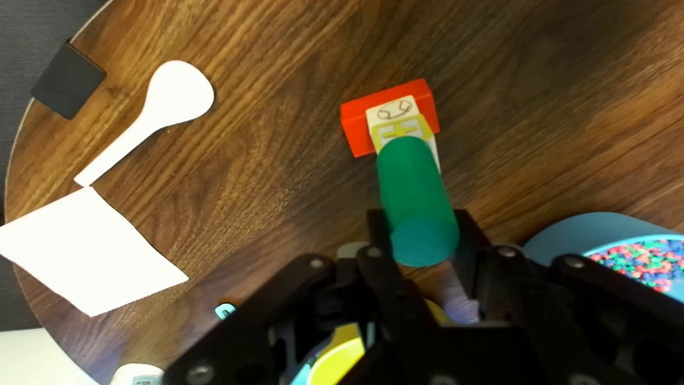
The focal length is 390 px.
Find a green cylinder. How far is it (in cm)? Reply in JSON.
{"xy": [414, 185], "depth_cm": 16.2}
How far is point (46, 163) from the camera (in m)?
0.296
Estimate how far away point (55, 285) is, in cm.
37.4
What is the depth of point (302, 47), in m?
0.251
